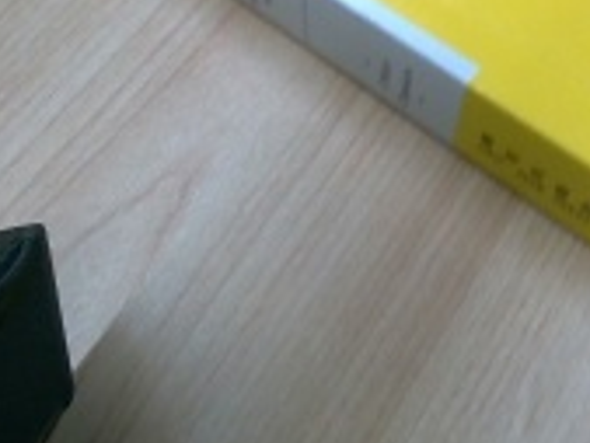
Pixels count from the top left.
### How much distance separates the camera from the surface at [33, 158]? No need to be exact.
Roughly 12 centimetres.

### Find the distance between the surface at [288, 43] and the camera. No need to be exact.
Roughly 12 centimetres.

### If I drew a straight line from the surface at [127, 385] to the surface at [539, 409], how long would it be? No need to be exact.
Roughly 5 centimetres.

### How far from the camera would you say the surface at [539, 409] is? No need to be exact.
Roughly 9 centimetres.

